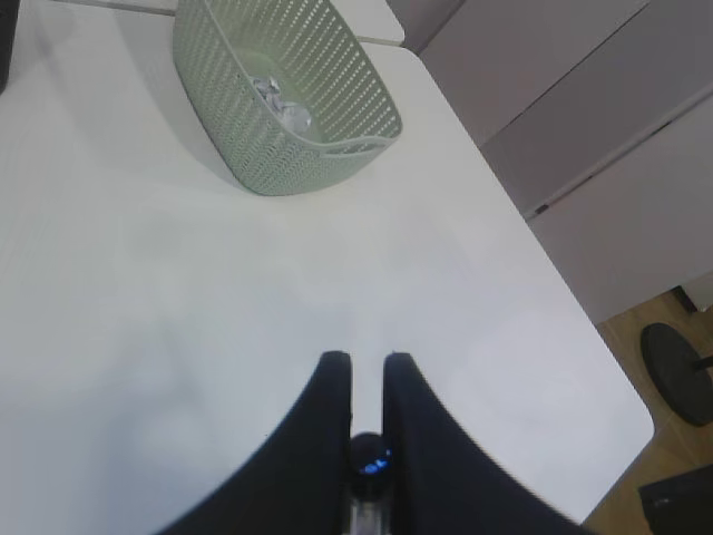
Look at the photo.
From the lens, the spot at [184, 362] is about 370 mm away.
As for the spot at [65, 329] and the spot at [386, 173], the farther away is the spot at [386, 173].
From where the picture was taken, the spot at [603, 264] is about 1673 mm away.
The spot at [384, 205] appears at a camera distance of 573 mm.
